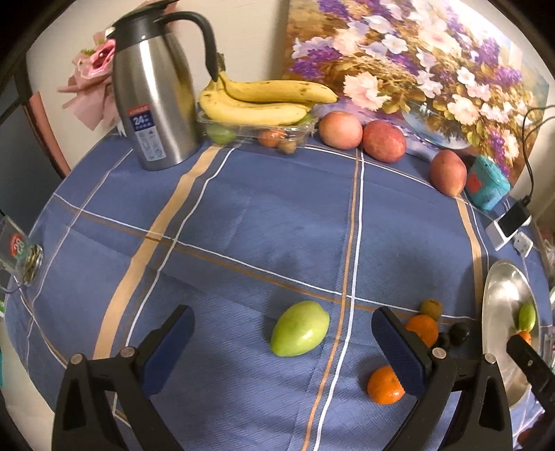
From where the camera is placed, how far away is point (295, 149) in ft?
0.99

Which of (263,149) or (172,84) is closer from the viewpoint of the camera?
(172,84)

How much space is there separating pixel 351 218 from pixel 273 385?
0.20 m

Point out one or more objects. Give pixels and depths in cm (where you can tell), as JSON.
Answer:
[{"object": "orange", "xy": [385, 386], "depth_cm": 13.2}, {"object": "clear tray", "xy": [249, 132]}, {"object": "steel thermos", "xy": [154, 94], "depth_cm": 19.0}, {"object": "green fruit", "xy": [300, 329], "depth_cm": 15.4}, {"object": "kiwi", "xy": [431, 309], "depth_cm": 17.3}]

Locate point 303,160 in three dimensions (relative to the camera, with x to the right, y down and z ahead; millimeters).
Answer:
(33, -125, 300)

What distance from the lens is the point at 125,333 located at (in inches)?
6.52

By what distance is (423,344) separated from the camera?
0.220 feet

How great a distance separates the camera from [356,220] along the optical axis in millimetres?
246

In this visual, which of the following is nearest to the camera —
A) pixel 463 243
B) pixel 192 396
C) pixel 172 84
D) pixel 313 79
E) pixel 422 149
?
pixel 192 396

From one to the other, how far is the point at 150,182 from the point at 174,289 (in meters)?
0.19

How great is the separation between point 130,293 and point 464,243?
0.45m

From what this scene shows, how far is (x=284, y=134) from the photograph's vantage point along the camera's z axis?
28.7 cm

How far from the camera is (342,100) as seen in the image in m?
0.31

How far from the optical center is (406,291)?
20.2 cm

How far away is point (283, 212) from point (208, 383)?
0.20 m

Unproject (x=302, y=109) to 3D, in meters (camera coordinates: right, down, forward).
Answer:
(0.033, -0.203, 0.274)

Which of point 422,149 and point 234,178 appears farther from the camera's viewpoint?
point 422,149

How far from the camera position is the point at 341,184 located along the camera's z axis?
0.28 m
